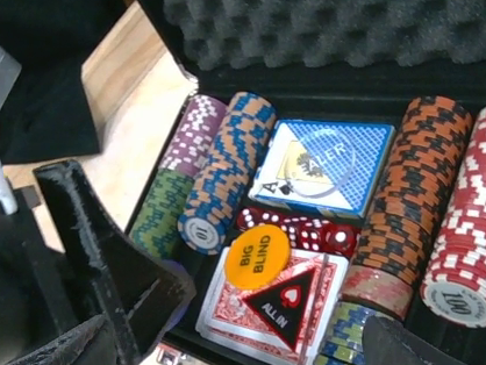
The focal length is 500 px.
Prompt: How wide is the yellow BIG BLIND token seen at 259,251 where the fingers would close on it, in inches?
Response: I'd estimate 1.9 in.

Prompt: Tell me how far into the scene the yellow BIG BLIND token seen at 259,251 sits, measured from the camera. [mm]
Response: It's roughly 331 mm from the lens.

